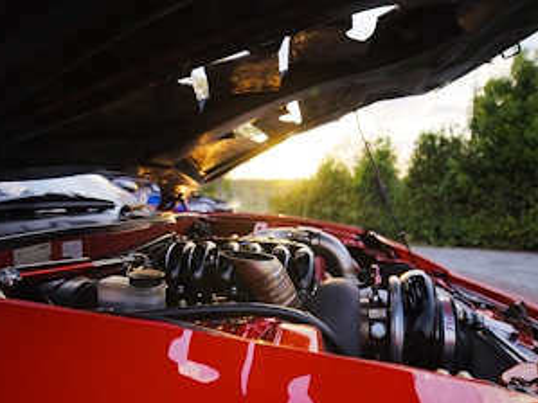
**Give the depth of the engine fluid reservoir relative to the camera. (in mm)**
~791 millimeters

